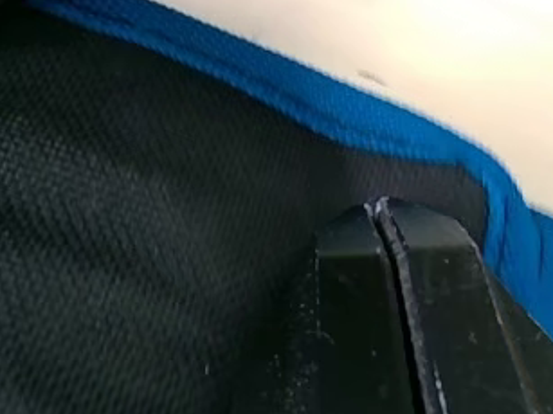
- For this image, determine the depth of the spot at x=456, y=303.
- 6.6 cm
- Judging from the image, how far is the spot at x=539, y=17 from the spot at x=199, y=339?
- 11.6 cm
- Which one is deeper in the image, the spot at x=40, y=332 or the spot at x=539, y=17?
- the spot at x=539, y=17
- camera to the spot at x=105, y=404 distance pls
- 7.6 cm
- How far into the scene is the spot at x=379, y=2, counting from the camera?
- 14.2 cm
- Taking 5 cm as the threshold, is the spot at x=199, y=339 beyond it from the camera?
- yes
- distance from camera to the spot at x=341, y=146?
- 10.5 cm
- Could you work out the distance between the spot at x=341, y=146 and the spot at x=456, y=303?
- 4.3 cm
